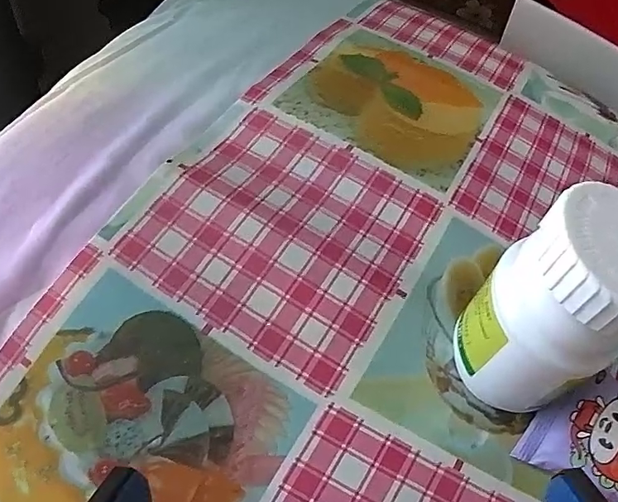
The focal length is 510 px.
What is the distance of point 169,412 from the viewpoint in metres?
0.195

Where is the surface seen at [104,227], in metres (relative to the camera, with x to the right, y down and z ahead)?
(-0.100, -0.014, 0.237)

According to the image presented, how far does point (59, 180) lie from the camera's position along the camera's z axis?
9.98 inches

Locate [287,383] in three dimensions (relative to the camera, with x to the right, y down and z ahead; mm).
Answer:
(-9, 55, 209)

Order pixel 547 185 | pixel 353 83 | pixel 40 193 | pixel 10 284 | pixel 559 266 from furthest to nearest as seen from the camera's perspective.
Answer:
pixel 353 83 > pixel 547 185 > pixel 40 193 > pixel 10 284 > pixel 559 266

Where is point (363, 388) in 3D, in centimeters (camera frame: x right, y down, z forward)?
(2.3, 5.9, 21.1)

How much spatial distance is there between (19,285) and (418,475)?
0.203 metres

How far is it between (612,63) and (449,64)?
0.157 meters

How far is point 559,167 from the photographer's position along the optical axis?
0.293 m

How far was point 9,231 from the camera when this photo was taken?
0.235m

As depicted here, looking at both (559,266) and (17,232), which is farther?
(17,232)

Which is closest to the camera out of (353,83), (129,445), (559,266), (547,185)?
(559,266)

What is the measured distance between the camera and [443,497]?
18.6 centimetres

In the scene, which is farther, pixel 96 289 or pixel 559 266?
pixel 96 289

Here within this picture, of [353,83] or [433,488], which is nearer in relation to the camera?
[433,488]

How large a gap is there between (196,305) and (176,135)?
108 millimetres

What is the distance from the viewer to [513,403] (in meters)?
0.191

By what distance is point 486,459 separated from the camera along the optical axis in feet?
0.642

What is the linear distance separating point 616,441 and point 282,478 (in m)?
0.146

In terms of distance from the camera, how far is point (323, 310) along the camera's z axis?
0.228 meters

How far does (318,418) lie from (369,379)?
2.9cm

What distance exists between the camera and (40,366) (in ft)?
0.645

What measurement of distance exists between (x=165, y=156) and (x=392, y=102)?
14.0 cm
